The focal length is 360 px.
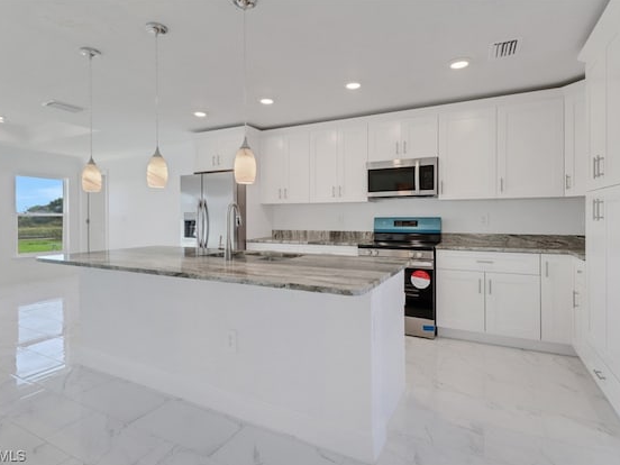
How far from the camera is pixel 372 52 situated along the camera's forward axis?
2518 mm

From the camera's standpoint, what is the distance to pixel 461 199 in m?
3.60

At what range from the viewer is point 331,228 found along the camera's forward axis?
457 cm

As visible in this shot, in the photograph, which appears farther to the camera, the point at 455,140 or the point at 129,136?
the point at 129,136

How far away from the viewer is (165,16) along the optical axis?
6.83ft

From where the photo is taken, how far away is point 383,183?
12.6 ft

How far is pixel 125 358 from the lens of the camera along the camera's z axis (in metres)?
2.52

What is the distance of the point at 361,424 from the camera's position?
1708 millimetres

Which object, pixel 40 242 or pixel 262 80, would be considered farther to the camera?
pixel 40 242

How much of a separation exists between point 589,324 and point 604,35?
178 cm

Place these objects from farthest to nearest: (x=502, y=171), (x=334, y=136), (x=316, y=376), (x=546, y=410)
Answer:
(x=334, y=136)
(x=502, y=171)
(x=546, y=410)
(x=316, y=376)

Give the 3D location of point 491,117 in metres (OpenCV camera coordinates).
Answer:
(1.71, -1.09, 3.37)

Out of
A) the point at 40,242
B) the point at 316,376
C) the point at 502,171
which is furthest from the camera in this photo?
the point at 40,242

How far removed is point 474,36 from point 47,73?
3.25 meters

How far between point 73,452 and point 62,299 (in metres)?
3.93

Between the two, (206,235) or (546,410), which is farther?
(206,235)

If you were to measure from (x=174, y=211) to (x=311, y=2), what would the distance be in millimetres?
4723

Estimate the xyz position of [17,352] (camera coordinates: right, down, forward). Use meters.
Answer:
(-2.48, 1.02, 3.00)

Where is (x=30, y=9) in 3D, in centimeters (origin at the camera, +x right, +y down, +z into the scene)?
(-160, -128, 203)

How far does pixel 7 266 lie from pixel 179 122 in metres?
4.19

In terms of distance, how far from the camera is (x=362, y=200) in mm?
4036

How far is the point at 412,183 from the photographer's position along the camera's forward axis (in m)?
3.69

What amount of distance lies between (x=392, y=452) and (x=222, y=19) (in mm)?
2551
